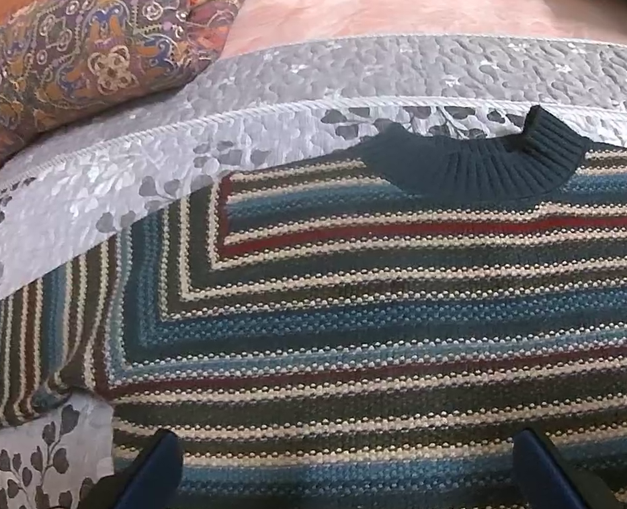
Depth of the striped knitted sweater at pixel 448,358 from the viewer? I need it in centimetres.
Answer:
22.7 cm.
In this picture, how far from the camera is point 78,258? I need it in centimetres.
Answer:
Approximately 36.0 cm.
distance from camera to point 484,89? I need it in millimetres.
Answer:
371 mm or so.
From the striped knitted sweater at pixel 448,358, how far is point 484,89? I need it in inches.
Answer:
Somewhere around 11.4 in.
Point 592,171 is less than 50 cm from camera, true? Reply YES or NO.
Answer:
YES.
